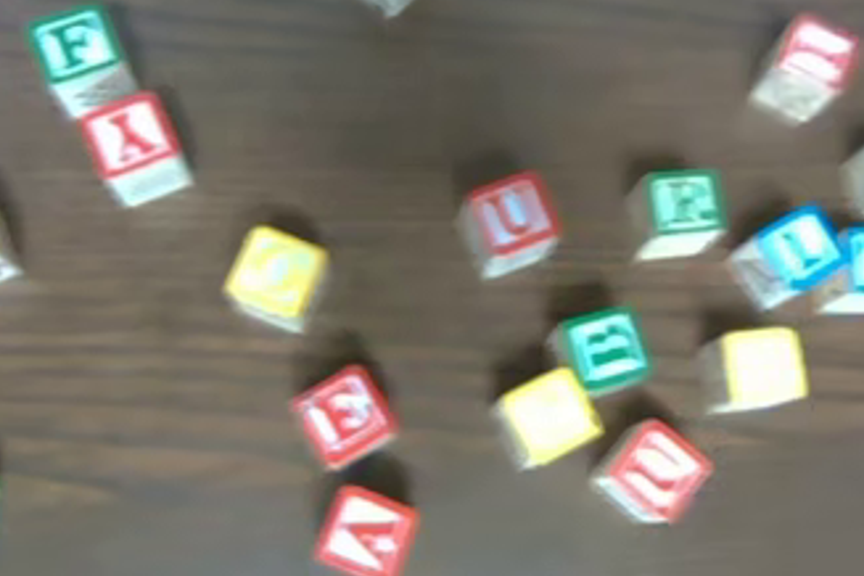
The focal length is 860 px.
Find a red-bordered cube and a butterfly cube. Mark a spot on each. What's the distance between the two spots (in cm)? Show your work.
Red-bordered cube: at (347, 421), depth ≈ 32.7 cm
Butterfly cube: at (72, 38), depth ≈ 33.9 cm
Difference across the image ≈ 18.8 cm
Depth difference = 33.9 − 32.7 = 1.2 cm
Distance = √(difference across the image² + depth difference²) = √(18.8² + 1.2²) = 18.8 cm
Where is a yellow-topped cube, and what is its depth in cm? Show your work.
Location: (548, 416)
Edge pixels: (508, 437), (586, 398)
Span in the image = √((586 − 508)² + (437 − 398)²) = 87 px
Actual span ≈ 3.4 cm
Distance from the camera = focal length × actual span / span in the image = 860 × 3.4 / 87 = 33.6 cm
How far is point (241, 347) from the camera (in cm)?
35.8
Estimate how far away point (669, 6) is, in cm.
41.0
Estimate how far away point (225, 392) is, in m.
0.35
